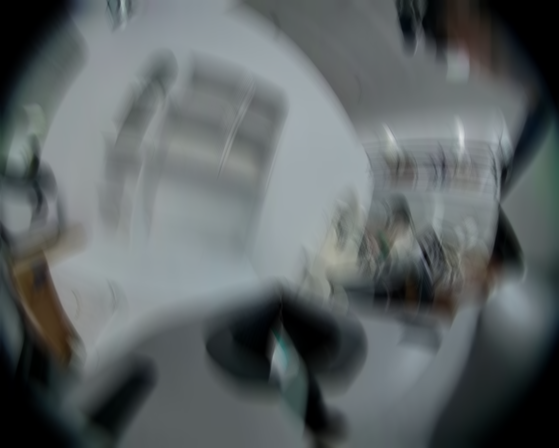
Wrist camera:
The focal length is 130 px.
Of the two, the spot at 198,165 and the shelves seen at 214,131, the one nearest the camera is the spot at 198,165.
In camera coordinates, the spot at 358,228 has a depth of one hundred seventy-three centimetres.
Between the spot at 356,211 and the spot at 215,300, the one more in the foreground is the spot at 215,300.
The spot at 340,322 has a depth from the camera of six centimetres.
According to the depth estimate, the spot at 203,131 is seventy-two centimetres from the camera.
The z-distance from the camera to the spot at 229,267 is seventy-one centimetres.
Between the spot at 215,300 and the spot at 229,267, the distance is twenty-nine centimetres.
